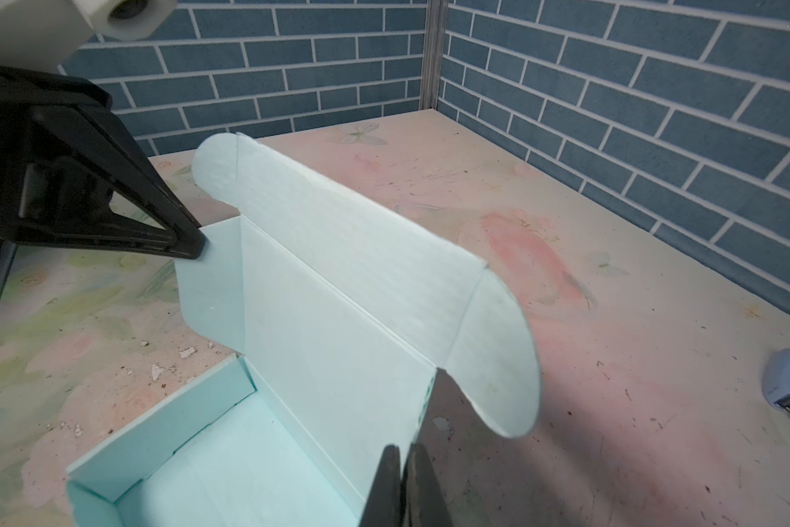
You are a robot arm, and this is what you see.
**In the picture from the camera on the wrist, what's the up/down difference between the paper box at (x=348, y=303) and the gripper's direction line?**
up: 20mm

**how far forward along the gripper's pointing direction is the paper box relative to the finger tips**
approximately 56mm

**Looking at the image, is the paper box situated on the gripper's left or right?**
left

